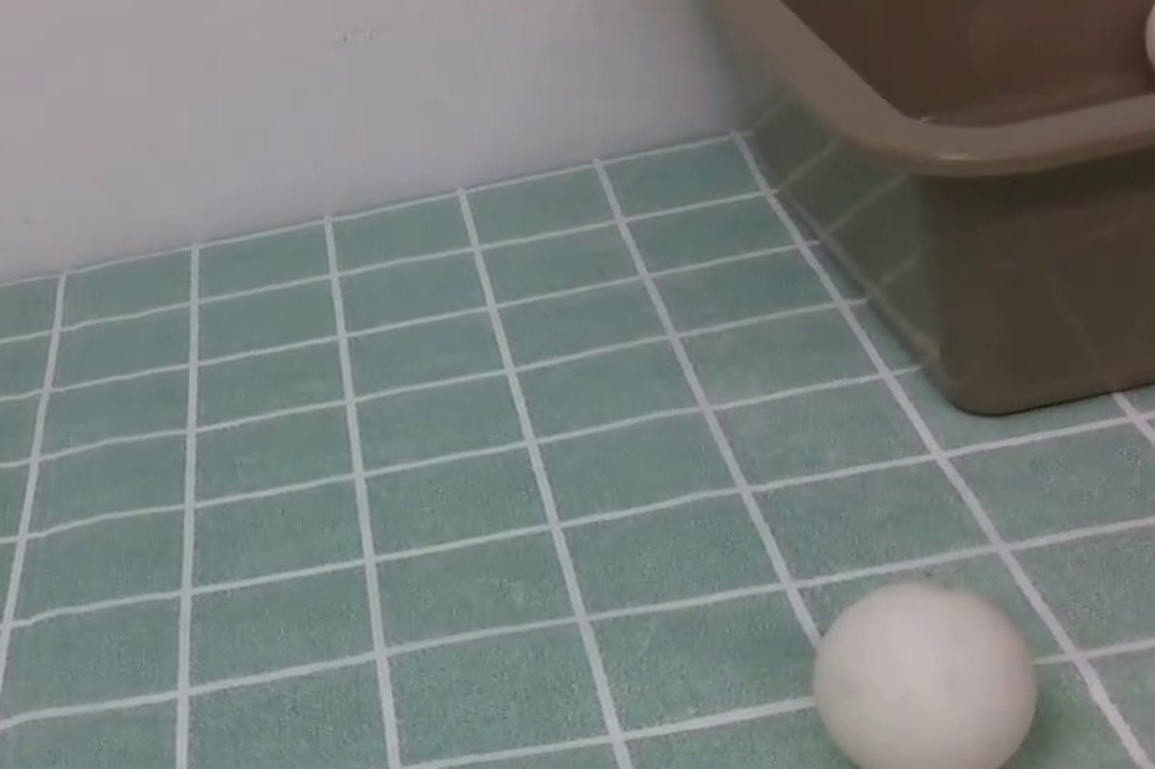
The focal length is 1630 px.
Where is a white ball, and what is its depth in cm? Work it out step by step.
Position in the image: (923, 659)
Edges: (830, 733), (1022, 637)
Span in pixels = sqrt((1022 - 830)^2 + (733 - 637)^2) = 215 px
Actual span: about 4.0 cm
Distance = focal length * actual span / span in pixels = 1630 * 4.0 / 215 = 30.3 cm
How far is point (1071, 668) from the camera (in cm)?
33.5
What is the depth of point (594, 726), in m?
0.345
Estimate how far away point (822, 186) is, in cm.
45.3
